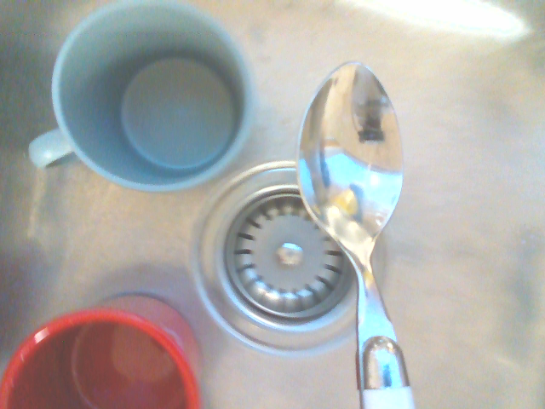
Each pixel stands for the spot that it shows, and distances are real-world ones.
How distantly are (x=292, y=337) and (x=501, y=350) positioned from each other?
0.414 ft

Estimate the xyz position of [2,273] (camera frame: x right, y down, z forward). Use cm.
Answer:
(-16.8, 4.6, 32.4)

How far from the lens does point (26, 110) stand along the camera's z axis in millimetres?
321

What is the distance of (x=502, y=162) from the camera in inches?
12.45

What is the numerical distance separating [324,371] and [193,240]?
114 mm

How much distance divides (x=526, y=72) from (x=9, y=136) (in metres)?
0.32

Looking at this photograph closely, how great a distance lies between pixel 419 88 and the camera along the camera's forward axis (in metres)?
0.32

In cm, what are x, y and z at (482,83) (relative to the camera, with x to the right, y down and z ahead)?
(12.7, -7.0, 31.6)

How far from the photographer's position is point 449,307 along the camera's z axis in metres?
0.32

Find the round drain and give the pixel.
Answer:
[289, 255]

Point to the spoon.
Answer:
[350,162]

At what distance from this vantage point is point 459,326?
1.037ft

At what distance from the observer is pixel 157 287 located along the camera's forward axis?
32.2cm

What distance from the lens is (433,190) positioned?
0.32 m

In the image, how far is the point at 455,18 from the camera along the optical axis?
315 millimetres

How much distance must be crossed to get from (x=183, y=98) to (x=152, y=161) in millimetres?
43
